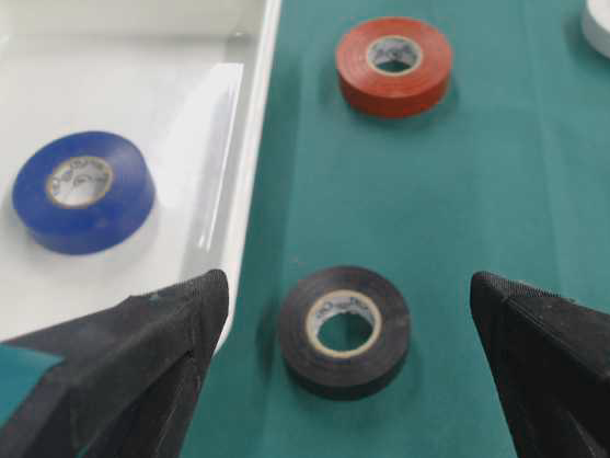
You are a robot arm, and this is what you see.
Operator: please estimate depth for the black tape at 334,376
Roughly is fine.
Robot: 0.33 meters
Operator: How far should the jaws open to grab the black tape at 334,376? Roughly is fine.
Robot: 0.06 meters
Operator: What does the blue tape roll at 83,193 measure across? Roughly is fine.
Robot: 0.07 meters
